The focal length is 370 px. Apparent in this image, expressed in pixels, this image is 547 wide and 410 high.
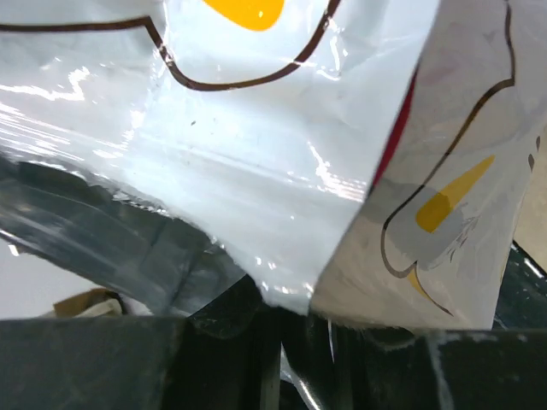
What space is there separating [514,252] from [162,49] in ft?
0.992

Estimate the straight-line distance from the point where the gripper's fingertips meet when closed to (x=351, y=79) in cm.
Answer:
10.1

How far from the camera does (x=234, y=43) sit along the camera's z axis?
0.228ft

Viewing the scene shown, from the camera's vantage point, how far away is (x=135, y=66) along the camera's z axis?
0.077 m

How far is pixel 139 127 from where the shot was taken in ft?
0.248

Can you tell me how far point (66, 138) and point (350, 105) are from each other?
58 mm

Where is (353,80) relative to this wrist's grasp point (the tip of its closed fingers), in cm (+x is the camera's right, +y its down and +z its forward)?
(-0.1, -4.8, -8.9)

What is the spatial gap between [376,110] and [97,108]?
0.183ft

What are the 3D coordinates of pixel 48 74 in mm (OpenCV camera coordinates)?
(-45, -26, 80)

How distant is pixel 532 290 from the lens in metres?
0.275

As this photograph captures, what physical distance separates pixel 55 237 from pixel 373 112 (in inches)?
4.77

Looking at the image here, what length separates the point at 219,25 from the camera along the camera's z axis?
7.0 cm

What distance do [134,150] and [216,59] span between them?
0.024 meters

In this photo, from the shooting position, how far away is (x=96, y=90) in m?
0.078

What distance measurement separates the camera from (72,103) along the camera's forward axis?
79 millimetres

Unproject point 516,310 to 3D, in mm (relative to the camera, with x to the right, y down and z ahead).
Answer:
(57, 25, 81)

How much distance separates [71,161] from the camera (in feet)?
0.262

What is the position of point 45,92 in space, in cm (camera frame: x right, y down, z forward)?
(-4.6, -2.3, 8.0)

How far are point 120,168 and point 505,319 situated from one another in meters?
0.090

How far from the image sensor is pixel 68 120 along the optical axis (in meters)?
0.080
